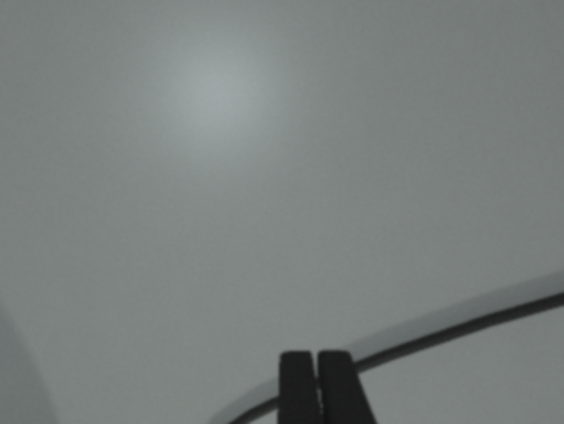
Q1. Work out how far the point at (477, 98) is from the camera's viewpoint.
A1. 135 mm

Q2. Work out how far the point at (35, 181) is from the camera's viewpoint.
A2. 141 mm

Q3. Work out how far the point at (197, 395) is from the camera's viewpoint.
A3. 168 mm

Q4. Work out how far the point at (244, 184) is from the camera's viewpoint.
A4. 142 mm

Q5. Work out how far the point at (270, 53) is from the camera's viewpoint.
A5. 130 mm

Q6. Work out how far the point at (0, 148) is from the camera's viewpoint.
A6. 138 mm

